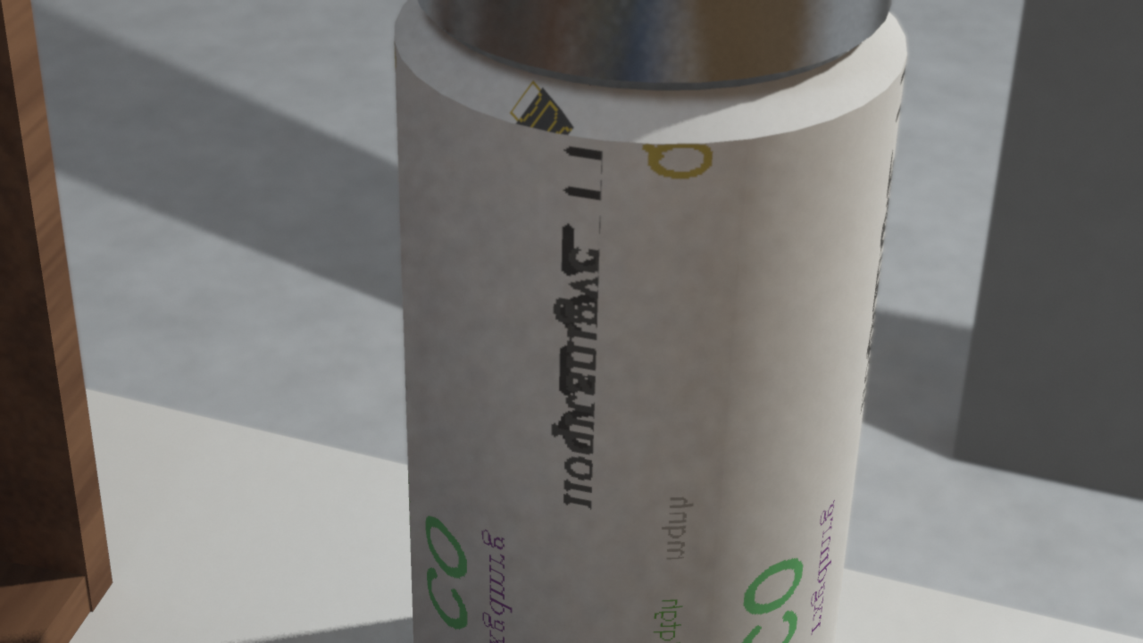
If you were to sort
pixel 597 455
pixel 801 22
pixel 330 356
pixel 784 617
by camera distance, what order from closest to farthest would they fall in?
pixel 801 22 → pixel 597 455 → pixel 784 617 → pixel 330 356

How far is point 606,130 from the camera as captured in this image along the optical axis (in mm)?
236

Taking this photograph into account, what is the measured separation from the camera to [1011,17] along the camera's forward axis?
259.3 centimetres

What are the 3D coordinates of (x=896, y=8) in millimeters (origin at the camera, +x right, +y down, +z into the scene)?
(450, -434, 2612)

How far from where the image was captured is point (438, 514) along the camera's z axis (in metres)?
0.286

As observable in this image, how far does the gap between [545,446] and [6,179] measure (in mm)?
109

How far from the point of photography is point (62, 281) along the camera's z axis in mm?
327

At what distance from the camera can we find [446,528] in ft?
0.936

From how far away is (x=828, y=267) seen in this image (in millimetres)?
256

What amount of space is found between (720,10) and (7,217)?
14.2cm

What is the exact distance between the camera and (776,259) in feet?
0.816

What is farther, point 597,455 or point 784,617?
point 784,617

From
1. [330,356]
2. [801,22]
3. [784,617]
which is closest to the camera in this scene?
[801,22]

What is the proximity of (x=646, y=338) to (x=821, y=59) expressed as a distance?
0.142ft

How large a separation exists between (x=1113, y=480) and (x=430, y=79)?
1508 millimetres

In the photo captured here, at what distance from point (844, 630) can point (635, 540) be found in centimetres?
10.3

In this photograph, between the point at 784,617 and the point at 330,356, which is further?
the point at 330,356

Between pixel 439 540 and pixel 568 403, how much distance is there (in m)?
0.043

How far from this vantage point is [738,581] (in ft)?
0.909

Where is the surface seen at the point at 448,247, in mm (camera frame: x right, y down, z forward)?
(-17, -10, 258)

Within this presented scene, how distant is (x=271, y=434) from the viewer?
1.340 feet

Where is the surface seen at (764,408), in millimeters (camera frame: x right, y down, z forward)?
(27, 12, 262)

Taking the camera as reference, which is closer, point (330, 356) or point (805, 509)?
point (805, 509)
